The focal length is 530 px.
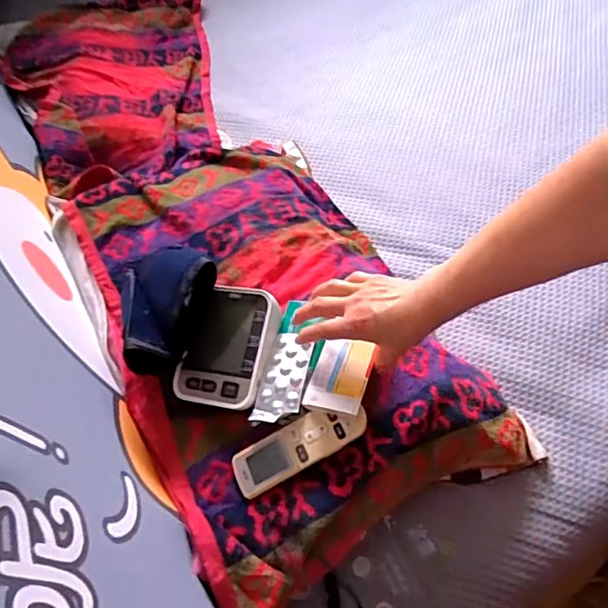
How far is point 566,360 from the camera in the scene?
75.3 cm

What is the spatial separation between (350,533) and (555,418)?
1.070ft

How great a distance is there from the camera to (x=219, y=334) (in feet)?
2.285

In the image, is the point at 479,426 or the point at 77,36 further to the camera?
the point at 77,36

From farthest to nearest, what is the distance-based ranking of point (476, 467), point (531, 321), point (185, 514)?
point (531, 321), point (476, 467), point (185, 514)

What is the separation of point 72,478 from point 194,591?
0.186 m

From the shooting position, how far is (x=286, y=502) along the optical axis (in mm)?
606

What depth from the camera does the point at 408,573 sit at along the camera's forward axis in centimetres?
65.8

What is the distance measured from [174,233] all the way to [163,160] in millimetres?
262

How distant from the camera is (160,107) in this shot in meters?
1.101

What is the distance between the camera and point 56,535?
385 mm

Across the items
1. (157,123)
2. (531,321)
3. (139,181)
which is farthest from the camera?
(157,123)

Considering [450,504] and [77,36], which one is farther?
[77,36]

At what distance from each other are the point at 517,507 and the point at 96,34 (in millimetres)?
1240

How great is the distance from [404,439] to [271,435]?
5.96 inches

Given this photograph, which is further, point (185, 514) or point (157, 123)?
point (157, 123)

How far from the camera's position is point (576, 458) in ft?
2.275

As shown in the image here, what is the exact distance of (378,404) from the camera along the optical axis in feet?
2.052

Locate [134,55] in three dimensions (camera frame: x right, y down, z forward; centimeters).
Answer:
(-38.2, -56.6, 120.9)

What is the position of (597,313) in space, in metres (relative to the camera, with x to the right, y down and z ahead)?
(0.441, 0.014, 0.770)

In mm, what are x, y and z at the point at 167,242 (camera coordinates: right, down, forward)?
(-200, -92, 802)

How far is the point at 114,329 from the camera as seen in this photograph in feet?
2.441

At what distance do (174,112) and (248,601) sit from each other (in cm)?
88.2
